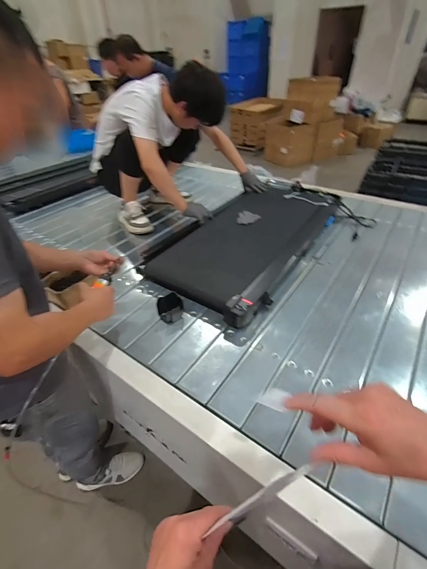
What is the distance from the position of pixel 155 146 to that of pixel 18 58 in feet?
2.520

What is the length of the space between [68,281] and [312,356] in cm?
88.4

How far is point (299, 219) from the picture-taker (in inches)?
53.33

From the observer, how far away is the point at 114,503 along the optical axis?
1163 mm

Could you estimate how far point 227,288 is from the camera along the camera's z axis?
1.131m

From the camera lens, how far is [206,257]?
1217 mm

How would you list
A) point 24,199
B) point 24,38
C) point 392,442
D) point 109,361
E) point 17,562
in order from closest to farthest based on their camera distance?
point 392,442, point 24,38, point 109,361, point 17,562, point 24,199

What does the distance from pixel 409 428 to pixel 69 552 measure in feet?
4.530

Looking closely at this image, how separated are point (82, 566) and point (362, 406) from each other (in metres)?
1.336

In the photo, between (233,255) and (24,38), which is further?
(233,255)

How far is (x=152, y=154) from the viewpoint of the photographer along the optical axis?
47.24 inches

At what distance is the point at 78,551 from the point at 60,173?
1.994 meters

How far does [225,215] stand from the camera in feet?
4.548

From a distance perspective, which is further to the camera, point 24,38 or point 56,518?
point 56,518

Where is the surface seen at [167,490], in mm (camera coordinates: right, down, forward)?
(-199, 903, 1248)

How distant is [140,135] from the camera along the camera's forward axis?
3.812ft

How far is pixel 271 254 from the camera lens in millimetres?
1192

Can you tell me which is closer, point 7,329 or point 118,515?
point 7,329

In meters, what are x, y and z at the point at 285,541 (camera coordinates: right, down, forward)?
(0.162, 0.579, 0.642)

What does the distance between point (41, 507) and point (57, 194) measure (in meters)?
1.657

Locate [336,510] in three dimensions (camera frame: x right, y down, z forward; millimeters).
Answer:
(231, 425, 534)

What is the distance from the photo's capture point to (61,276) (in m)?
1.052

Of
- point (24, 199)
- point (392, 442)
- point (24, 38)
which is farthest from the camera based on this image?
point (24, 199)
